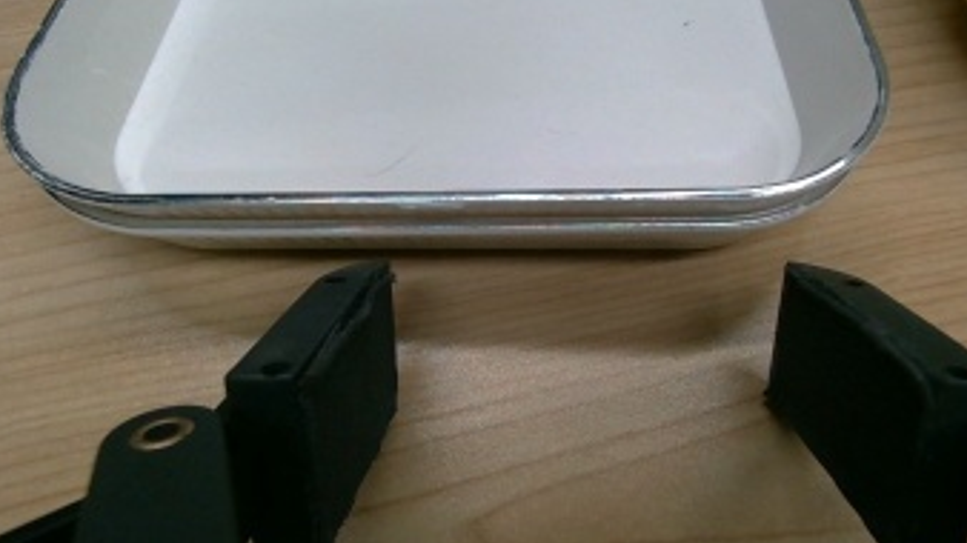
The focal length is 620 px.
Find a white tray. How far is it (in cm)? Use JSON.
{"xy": [524, 87], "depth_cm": 13.6}
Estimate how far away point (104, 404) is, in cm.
10.4
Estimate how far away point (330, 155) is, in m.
0.13
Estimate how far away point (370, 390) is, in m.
0.08
